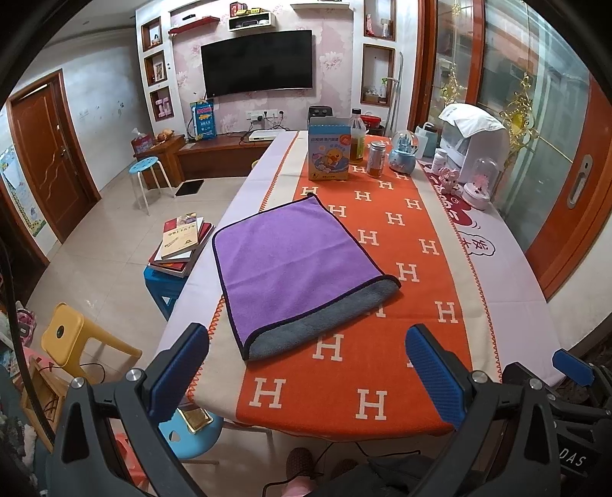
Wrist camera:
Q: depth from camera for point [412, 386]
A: It's about 11.6 inches away.
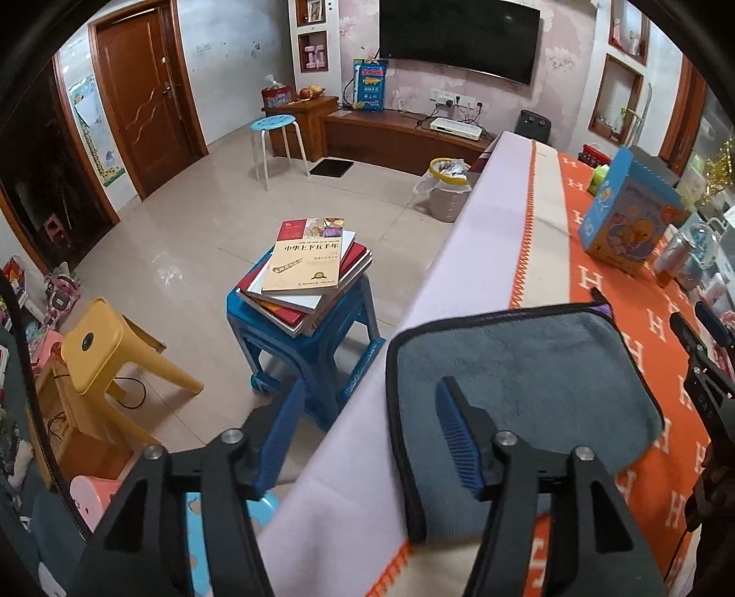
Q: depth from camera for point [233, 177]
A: It's about 76.8 inches away.
